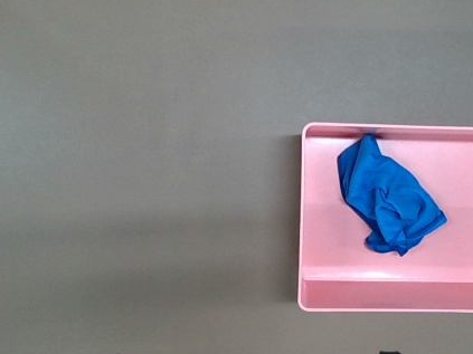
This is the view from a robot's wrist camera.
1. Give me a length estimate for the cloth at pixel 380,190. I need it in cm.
Probably 16.9 cm.
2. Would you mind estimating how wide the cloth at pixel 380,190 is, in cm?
About 9.1 cm, judging by the image.
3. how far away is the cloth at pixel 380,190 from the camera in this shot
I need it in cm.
Approximately 59.4 cm.
